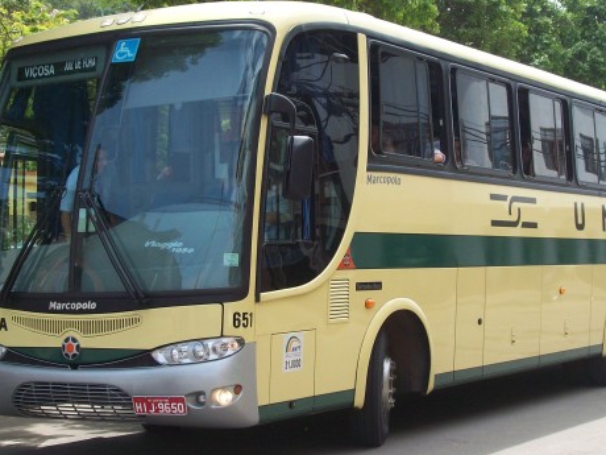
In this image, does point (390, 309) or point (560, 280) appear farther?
point (560, 280)

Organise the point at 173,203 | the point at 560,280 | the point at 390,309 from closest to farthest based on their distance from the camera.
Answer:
the point at 173,203 → the point at 390,309 → the point at 560,280

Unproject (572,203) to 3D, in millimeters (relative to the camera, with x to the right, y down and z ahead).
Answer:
(2958, -260, 13077)

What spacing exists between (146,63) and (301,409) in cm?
270

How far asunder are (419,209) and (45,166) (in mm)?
3183

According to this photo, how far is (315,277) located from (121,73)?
2.03 meters

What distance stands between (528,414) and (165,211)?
17.9ft

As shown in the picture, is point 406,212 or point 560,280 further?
point 560,280

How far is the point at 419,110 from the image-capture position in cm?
1021

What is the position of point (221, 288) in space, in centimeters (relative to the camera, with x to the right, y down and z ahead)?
(-54, 40, 797)

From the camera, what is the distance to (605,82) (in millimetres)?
33513

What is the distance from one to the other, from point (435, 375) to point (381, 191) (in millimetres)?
1825

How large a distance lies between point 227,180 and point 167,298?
0.89m

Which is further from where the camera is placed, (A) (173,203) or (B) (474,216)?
(B) (474,216)

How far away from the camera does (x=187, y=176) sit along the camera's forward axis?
816 cm

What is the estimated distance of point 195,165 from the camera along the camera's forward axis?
8169mm

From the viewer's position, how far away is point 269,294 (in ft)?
27.0

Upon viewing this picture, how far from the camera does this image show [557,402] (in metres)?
13.0

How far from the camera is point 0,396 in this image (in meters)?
8.52

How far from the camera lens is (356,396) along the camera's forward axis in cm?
915

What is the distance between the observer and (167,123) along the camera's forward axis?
8.28m

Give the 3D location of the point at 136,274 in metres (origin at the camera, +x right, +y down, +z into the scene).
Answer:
(-1.12, 0.32, 8.09)

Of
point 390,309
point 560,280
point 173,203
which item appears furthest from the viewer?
point 560,280
